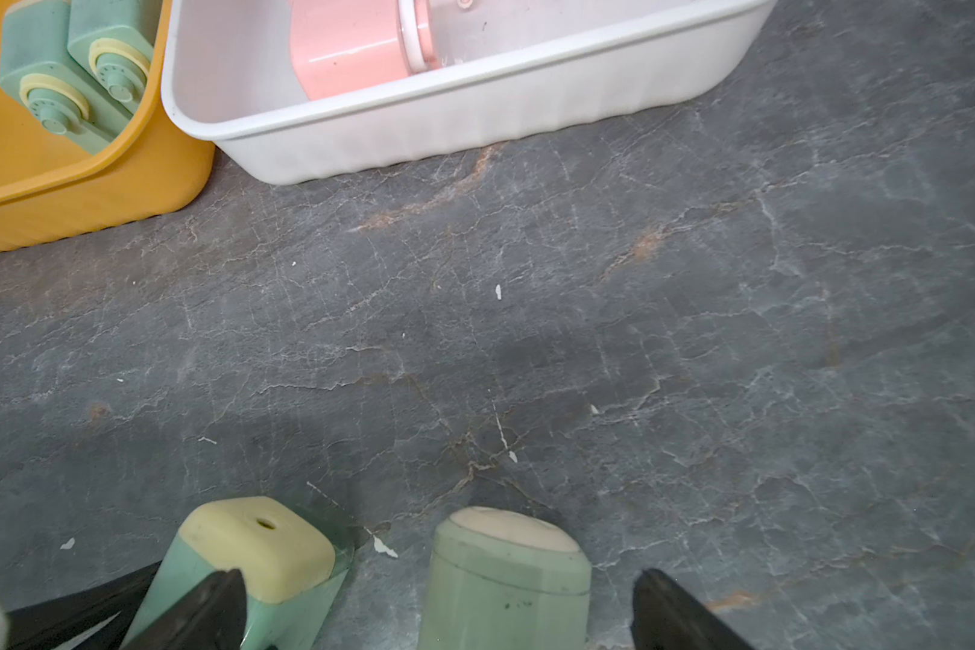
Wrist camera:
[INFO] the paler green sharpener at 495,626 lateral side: right
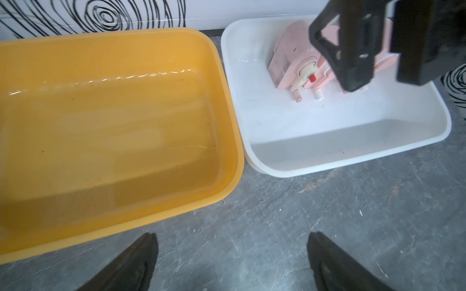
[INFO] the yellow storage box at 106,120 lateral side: left
